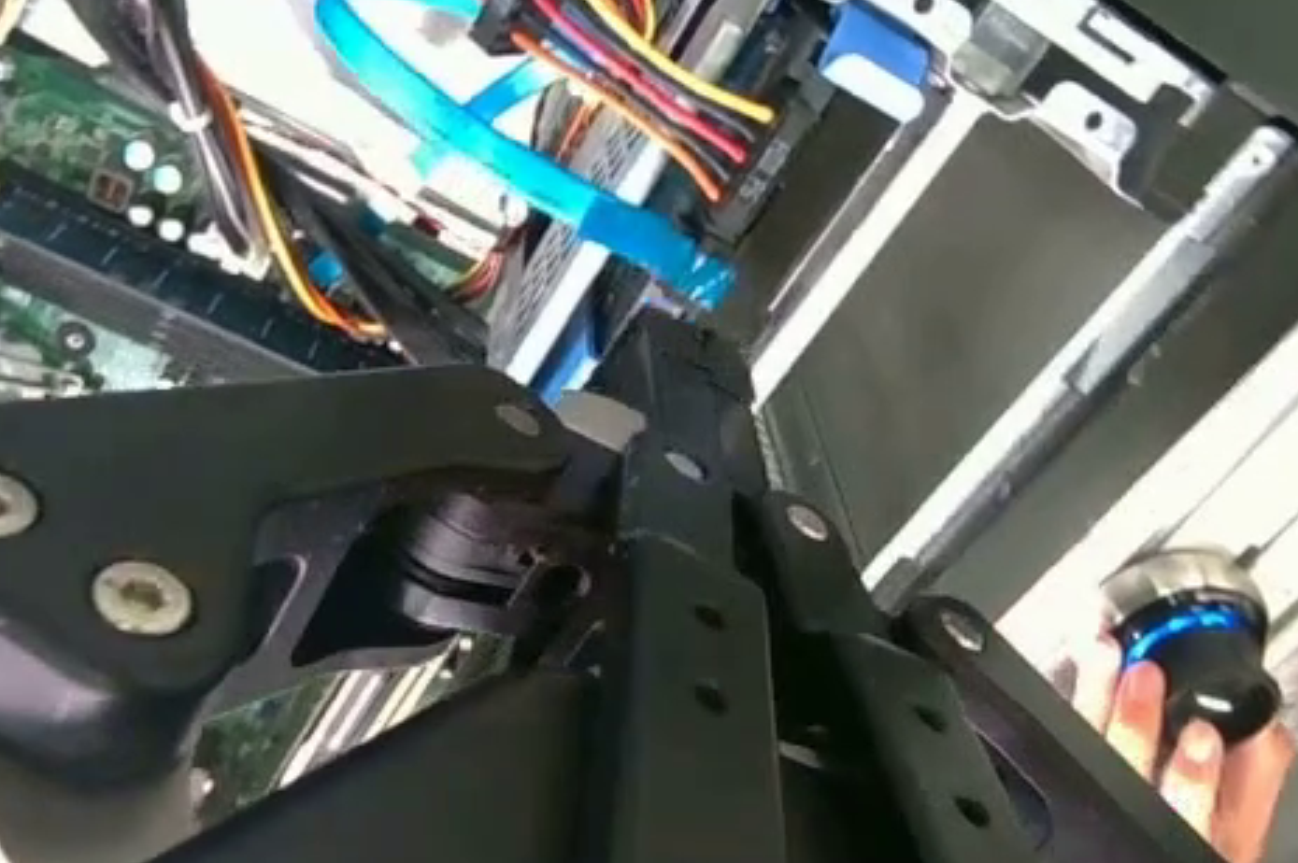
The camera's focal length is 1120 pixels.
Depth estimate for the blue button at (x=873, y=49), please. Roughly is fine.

In camera coordinates, the blue button at (x=873, y=49) has a depth of 0.17m.

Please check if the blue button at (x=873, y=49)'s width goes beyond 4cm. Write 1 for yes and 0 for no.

0

